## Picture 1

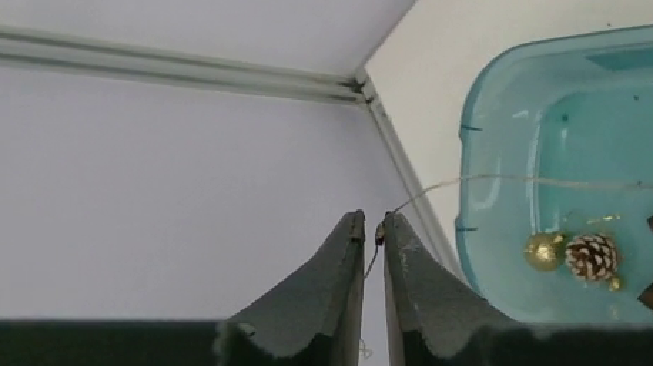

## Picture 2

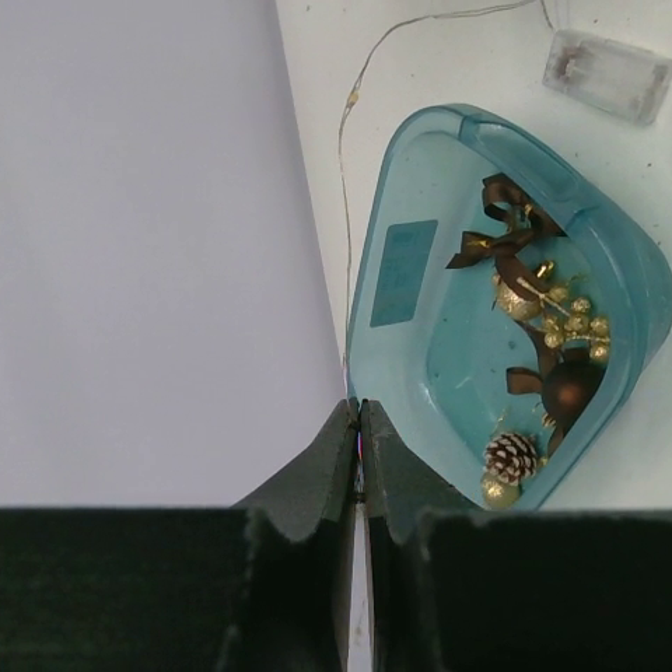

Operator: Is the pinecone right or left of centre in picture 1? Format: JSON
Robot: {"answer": "right"}
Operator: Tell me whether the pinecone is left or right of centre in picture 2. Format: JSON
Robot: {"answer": "right"}
